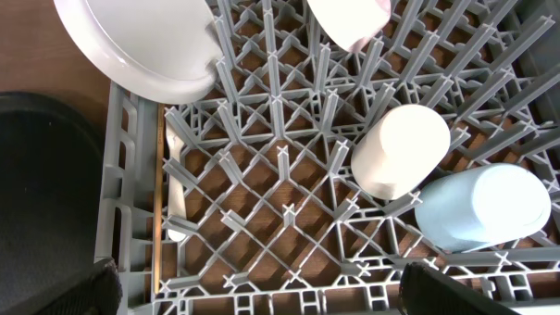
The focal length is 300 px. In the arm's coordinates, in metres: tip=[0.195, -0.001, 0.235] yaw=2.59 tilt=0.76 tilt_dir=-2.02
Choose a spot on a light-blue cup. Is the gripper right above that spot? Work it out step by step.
Light-blue cup: pixel (484, 207)
Spot straight below the gripper: (282, 271)
Offset right in the picture: about 0.157 m
Offset up in the picture: about 0.048 m
Picture right, in the arm's axes = (cos(yaw), sin(yaw)) = (cos(2.59), sin(2.59)) = (-0.852, 0.524)
Picture up, in the arm's axes = (-sin(yaw), cos(yaw)) = (-0.524, -0.852)
Move = offset right * picture right + offset up * picture up = 0.157 * (-0.852, 0.524) + 0.048 * (-0.524, -0.852) = (-0.159, 0.041) m
New position = tip + move = (0.195, -0.001) + (-0.159, 0.041) = (0.036, 0.040) m
Length of the move = sqrt((-0.159)^2 + 0.041^2) = 0.164 m
Lined up (within 0.02 m)? 0.164 >= 0.02, so no
